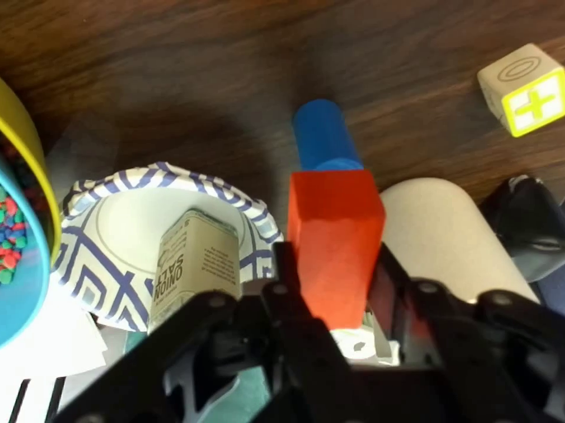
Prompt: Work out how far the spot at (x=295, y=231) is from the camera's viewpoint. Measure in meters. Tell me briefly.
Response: In camera coordinates, the spot at (x=295, y=231) has a depth of 0.149 meters.

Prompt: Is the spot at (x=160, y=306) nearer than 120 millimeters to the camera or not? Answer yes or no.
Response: no

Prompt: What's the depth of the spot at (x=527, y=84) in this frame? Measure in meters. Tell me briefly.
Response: The distance from the camera to the spot at (x=527, y=84) is 0.218 meters.

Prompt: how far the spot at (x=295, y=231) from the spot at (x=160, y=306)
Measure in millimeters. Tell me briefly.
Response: Measured in 3D, the distance from the spot at (x=295, y=231) to the spot at (x=160, y=306) is 129 millimeters.

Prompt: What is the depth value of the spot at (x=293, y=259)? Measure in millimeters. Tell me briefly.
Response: Along the camera's viewing axis, the spot at (x=293, y=259) is 152 millimeters out.

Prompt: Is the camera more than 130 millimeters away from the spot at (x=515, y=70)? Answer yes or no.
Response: yes

